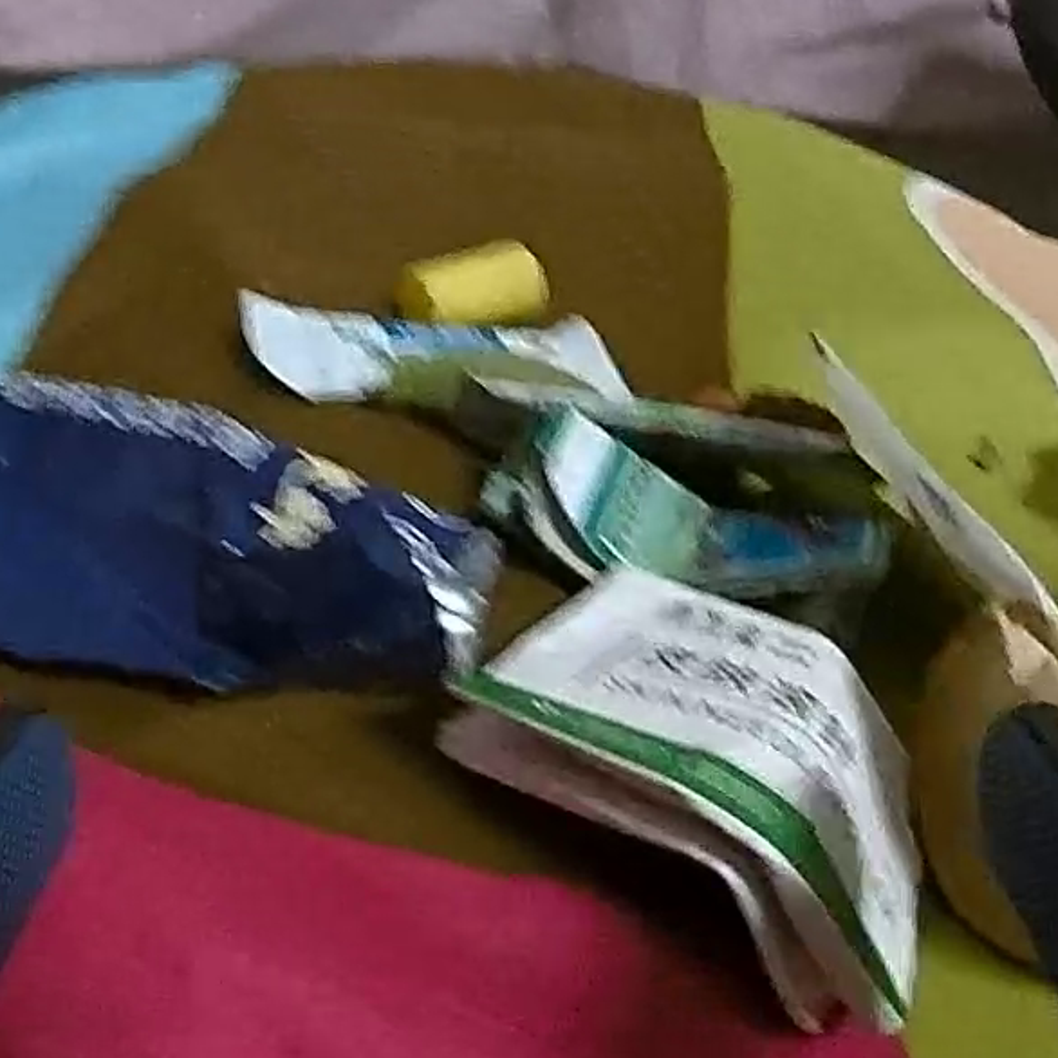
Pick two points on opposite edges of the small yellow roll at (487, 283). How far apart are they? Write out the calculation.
Actual size ≈ 3.4 cm
Endpoints: (396, 283), (549, 283)
Size in the image = 549 - 396 = 153 px
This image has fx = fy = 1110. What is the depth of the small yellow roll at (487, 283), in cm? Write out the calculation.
Distance from the camera = focal length · actual size / size in the image = 1110 · 3.4 / 153 = 24.7 cm
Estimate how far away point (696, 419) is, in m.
0.192
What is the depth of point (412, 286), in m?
0.230
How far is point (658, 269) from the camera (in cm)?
26.7
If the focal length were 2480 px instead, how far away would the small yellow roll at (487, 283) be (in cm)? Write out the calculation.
Distance from the camera = focal length · actual size / size in the image = 2480 · 3.4 / 153 = 55.1 cm
